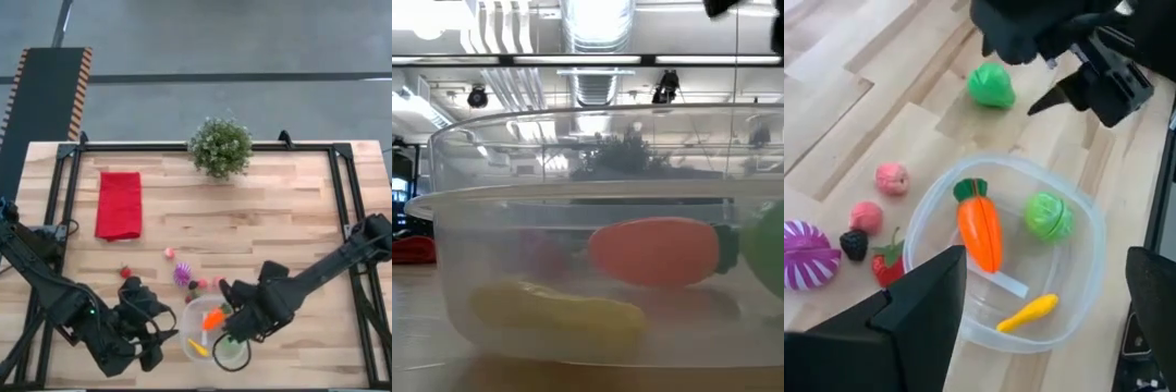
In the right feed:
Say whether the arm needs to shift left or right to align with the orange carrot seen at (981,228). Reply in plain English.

Relative to my fingers, the orange carrot seen at (981,228) is on my left.

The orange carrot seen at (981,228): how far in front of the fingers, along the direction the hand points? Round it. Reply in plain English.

The forward distance from the fingertips along the tool axis to the orange carrot seen at (981,228) is 19 cm.

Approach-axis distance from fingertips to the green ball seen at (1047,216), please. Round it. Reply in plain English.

Projected onto the approach axis, the distance from the fingertips to the green ball seen at (1047,216) comes to 21 cm.

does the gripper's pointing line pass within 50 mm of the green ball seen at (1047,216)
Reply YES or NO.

NO

